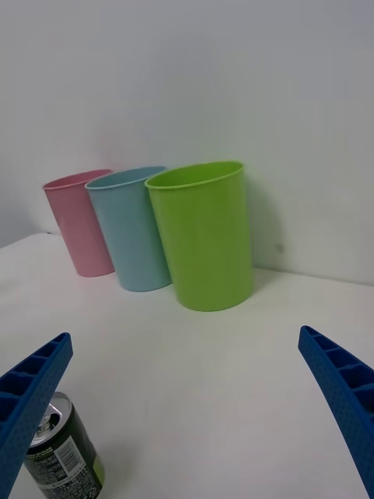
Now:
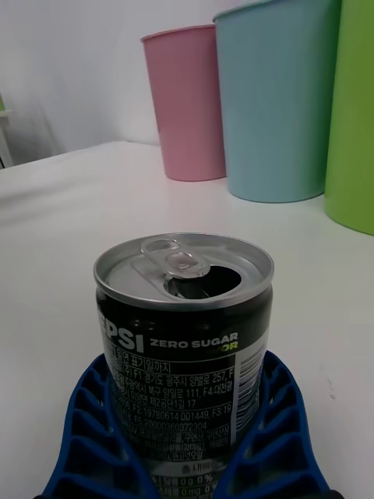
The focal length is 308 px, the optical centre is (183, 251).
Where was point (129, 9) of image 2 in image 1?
[33, 144]
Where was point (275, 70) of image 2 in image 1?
[126, 219]
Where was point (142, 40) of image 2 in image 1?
[43, 189]
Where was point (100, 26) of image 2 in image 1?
[10, 150]
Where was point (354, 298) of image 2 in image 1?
[174, 357]
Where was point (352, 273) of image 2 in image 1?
[178, 340]
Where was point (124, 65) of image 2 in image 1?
[35, 179]
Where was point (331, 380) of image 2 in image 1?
[149, 406]
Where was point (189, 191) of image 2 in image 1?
[93, 286]
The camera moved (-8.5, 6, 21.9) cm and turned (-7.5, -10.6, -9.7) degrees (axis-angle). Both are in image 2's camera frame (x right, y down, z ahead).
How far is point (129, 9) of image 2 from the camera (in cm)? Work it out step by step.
Match in image 1: (33, 144)
Lens distortion: too large to triangulate
Depth ≈ 70.2 cm
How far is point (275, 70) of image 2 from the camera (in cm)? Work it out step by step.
Match in image 1: (126, 219)
Lens distortion: small
Without the rotation = (126, 219) rotated by (7.5, 10.6, 9.7) degrees = (192, 174)
Parallax in y = 174 - 70 = 104 px
Pixels from centre = 174 - 251 = -77 px
Depth = (focal length * move down - pixels from centre * move ahead) / parallax = (308 * 6 - (-77) * 21.9) / 104 = (1848 - (-1686.3)) / 104 = 3534.3 / 104 = 34.0 cm
